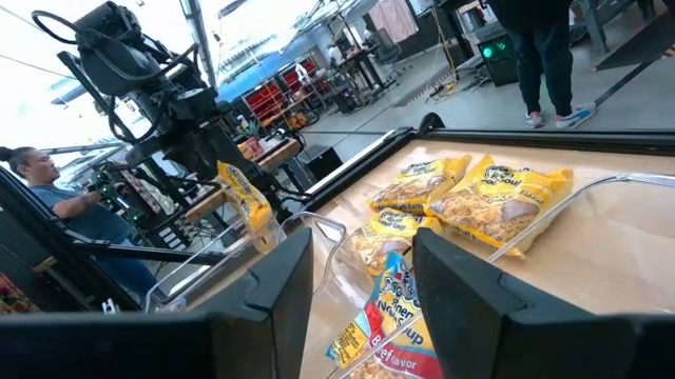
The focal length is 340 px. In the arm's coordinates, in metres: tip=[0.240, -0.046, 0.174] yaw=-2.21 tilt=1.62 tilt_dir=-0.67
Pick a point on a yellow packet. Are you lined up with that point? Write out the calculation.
Yellow packet: pixel (387, 232)
Spot straight below the gripper: below the image
Error right in the image ≈ -0.027 m
Error up in the image ≈ 0.301 m
Image right, in the arm's axes = (cos(yaw), sin(yaw)) = (cos(-2.21), sin(-2.21)) = (-0.597, -0.803)
Image up, in the arm's axes = (-sin(yaw), cos(yaw)) = (0.803, -0.597)
Move = error right * image right + error up * image up = -0.027 * (-0.597, -0.803) + 0.301 * (0.803, -0.597) = (0.258, -0.158) m
New position = tip + move = (0.240, -0.046) + (0.258, -0.158) = (0.498, -0.204) m
Distance to move = sqrt(0.258^2 + (-0.158)^2) = 0.303 m
Lined up (within 0.02 m)? 0.303 >= 0.02, so no
